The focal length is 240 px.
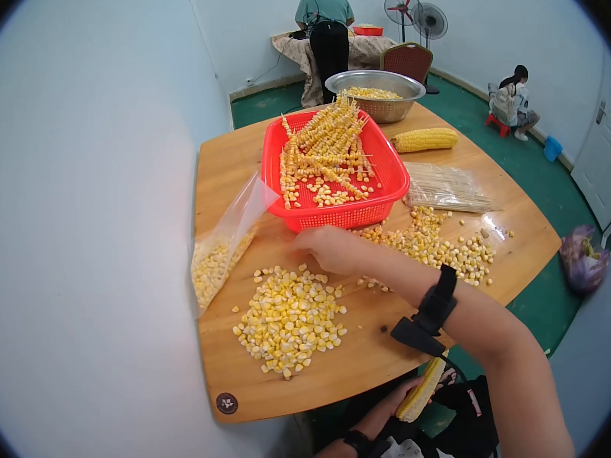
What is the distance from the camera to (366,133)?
0.49m

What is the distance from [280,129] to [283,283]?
1.216 feet

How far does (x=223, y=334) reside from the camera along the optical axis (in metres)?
0.32

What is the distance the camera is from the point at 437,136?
0.49 m

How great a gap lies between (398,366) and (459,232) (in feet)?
0.88

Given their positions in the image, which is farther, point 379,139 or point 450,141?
point 450,141

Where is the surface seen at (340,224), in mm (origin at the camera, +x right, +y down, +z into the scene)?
(59, -8, 391)

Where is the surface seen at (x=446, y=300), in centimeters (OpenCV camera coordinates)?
(15.1, 7.6, 20.9)

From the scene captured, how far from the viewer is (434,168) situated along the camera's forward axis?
0.45 meters

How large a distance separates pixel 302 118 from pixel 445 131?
0.37m

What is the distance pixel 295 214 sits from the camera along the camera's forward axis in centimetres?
35.2

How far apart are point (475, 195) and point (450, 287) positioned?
28.6 centimetres

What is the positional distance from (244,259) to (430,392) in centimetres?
48.4

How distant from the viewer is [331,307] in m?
0.32

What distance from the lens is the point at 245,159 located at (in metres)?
0.61

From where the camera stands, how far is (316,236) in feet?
1.02

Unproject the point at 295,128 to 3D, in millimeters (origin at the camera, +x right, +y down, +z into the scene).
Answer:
(-24, -244, 531)

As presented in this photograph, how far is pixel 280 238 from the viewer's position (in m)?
0.44

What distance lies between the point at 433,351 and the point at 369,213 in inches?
9.70
